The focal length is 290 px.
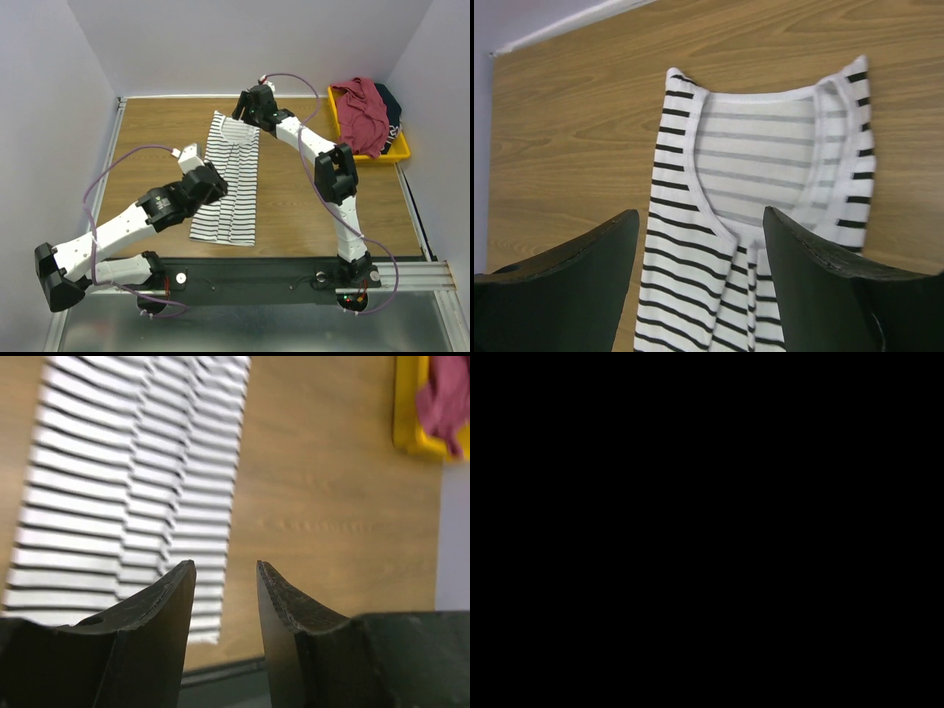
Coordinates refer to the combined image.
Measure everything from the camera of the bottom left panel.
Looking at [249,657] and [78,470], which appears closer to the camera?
[78,470]

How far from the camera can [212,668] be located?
0.366 m

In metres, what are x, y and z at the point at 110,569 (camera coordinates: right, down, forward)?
(-0.132, 0.034, 0.299)

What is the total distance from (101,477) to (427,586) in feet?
2.195

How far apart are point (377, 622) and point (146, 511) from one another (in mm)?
307

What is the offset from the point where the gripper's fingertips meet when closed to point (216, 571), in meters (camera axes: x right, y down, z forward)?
(-0.019, 0.029, 0.210)

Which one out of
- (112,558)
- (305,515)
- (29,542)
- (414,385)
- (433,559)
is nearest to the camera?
(29,542)

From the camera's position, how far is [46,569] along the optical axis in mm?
272

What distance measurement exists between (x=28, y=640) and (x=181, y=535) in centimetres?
30.1

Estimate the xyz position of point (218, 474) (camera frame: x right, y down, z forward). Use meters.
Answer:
(-0.022, -0.077, 0.357)

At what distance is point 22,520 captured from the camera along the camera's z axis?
0.859 ft

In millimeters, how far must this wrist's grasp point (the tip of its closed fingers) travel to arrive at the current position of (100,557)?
198

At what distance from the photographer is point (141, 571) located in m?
0.314

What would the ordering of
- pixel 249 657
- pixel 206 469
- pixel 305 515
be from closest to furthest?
pixel 206 469 → pixel 249 657 → pixel 305 515

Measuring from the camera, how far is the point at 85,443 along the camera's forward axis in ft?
0.928

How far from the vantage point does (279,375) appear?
40.3 cm

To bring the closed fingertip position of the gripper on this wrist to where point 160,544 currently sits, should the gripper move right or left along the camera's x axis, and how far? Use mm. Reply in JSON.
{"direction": "left", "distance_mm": 81}

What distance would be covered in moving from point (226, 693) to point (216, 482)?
275mm

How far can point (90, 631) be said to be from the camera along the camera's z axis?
62 millimetres

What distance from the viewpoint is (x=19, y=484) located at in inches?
10.24

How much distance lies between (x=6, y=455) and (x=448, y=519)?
80.2 centimetres

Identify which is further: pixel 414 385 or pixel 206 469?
pixel 414 385

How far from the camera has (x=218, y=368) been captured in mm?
350

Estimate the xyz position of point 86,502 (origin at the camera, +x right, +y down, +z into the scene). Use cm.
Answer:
(-15.1, -3.4, 28.6)

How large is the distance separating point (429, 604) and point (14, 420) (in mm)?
774

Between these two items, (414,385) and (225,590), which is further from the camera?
(414,385)

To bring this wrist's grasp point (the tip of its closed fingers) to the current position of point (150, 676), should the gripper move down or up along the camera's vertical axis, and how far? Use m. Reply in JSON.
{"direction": "down", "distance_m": 0.021}
